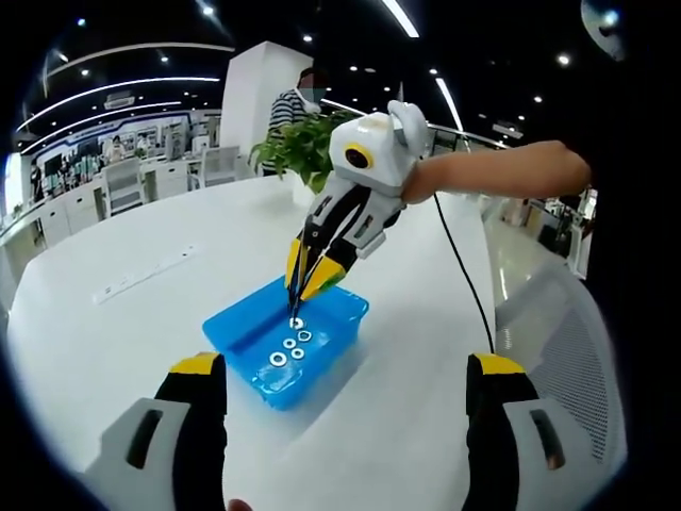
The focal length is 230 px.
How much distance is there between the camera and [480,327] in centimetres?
32.4

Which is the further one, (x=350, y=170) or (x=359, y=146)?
(x=350, y=170)

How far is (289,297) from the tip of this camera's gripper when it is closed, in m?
0.112

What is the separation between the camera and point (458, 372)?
244 mm

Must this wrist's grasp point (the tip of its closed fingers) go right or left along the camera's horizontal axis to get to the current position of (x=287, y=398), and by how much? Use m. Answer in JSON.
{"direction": "left", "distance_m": 0.057}

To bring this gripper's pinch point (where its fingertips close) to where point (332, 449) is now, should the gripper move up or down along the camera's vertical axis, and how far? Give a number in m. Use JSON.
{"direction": "down", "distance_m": 0.123}

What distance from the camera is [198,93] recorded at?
10.698ft

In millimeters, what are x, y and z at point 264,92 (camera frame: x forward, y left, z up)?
(2407, 1136, 2327)

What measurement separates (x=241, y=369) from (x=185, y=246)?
39.6cm

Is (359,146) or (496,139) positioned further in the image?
(496,139)

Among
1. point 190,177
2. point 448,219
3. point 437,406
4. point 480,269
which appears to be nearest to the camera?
point 437,406

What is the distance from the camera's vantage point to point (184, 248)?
0.419 meters

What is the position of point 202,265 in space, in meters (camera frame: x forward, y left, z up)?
(0.376, 0.277, -0.018)

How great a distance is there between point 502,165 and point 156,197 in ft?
9.157

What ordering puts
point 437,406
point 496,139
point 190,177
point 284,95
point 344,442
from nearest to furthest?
point 344,442, point 437,406, point 284,95, point 190,177, point 496,139

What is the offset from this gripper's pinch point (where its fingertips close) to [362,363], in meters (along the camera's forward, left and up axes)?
(0.137, -0.018, -0.072)

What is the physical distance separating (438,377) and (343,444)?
147 mm

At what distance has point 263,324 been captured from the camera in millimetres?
277

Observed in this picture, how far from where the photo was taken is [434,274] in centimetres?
46.6

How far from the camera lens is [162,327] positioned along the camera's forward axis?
0.230 m

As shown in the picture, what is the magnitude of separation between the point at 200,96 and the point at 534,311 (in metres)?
6.173

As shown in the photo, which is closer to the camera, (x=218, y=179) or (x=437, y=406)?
(x=437, y=406)

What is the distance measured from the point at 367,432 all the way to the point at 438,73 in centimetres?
483.0

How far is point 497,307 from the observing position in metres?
0.378

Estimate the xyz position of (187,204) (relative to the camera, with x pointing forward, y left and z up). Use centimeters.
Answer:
(68.1, 59.1, 19.4)

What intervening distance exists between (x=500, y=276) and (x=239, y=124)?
13.189 feet

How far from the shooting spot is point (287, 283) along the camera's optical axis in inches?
8.21
